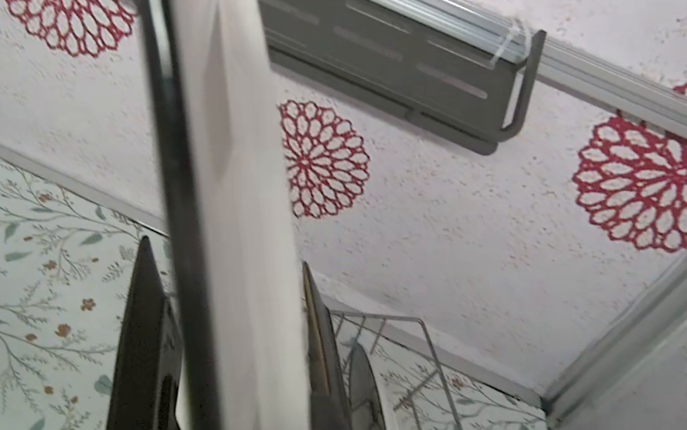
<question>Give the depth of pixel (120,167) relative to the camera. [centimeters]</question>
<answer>72.2</answer>
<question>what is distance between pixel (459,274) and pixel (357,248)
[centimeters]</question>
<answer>14.0</answer>
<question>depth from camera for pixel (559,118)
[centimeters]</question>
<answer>59.8</answer>
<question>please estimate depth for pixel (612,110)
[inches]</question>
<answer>23.0</answer>
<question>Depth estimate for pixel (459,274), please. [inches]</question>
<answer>29.5</answer>
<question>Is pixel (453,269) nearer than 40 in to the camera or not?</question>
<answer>Yes</answer>
